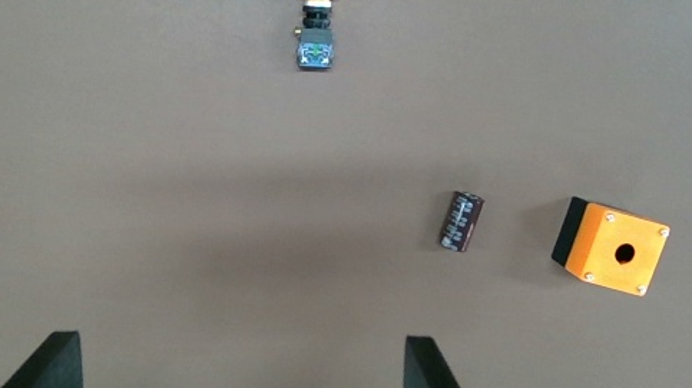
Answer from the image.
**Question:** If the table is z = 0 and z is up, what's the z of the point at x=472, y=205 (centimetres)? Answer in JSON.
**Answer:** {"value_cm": 2.8}

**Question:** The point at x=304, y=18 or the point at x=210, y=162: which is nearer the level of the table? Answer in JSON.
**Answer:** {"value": "point at x=210, y=162"}

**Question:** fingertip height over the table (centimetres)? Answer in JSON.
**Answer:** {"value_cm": 44.0}

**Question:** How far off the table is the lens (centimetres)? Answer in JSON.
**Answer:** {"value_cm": 59.3}

